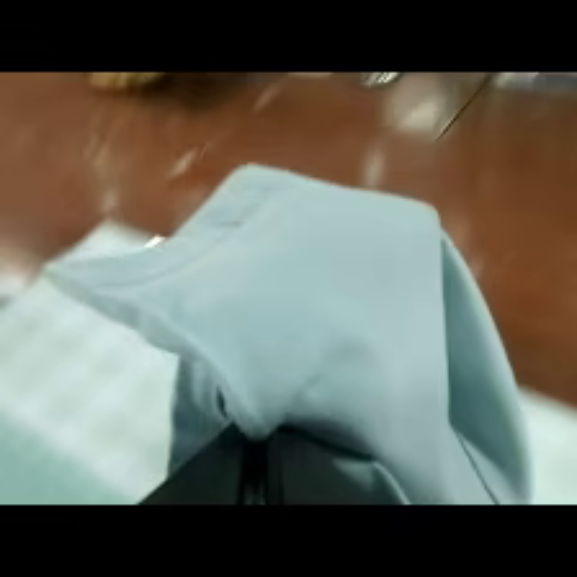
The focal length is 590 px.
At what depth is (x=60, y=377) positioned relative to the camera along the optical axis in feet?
2.68

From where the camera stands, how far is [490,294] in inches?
32.02

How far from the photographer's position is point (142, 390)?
785 millimetres

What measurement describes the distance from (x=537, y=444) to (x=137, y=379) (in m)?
0.49

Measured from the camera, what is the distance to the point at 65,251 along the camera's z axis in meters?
1.00

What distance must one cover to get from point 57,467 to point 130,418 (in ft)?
0.34

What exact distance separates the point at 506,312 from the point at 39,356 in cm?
64.9

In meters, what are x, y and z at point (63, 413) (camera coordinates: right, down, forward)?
(-0.246, 0.122, 0.776)

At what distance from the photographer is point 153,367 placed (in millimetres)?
809

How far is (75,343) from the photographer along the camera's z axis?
2.805 ft

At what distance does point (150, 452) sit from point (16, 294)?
0.39 meters

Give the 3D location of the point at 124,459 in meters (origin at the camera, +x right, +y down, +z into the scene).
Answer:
(-0.152, 0.169, 0.716)

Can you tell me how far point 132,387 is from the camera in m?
0.79

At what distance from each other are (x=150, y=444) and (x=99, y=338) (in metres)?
0.21

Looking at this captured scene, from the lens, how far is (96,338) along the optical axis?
85.8cm

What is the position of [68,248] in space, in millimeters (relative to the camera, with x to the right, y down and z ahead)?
(-309, -122, 1000)

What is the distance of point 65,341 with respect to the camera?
0.86 meters
